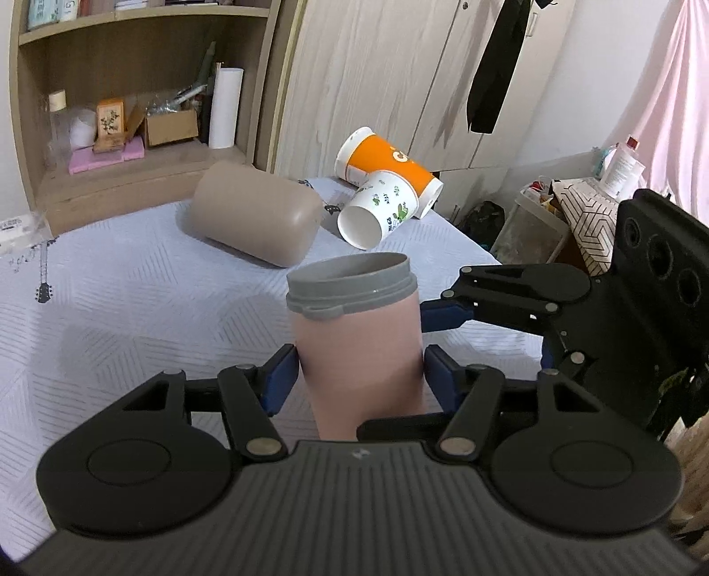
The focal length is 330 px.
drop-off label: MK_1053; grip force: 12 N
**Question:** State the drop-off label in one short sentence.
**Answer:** The drop-off label is MK_1053.

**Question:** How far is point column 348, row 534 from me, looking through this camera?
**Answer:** Judging by eye, point column 348, row 534 is 3.9 cm from the camera.

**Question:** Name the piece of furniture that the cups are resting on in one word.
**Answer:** Table

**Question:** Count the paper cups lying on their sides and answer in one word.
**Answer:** Two

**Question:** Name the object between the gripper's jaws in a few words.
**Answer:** pink cup with grey rim

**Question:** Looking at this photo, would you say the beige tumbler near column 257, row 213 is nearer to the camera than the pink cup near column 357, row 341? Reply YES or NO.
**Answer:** NO.

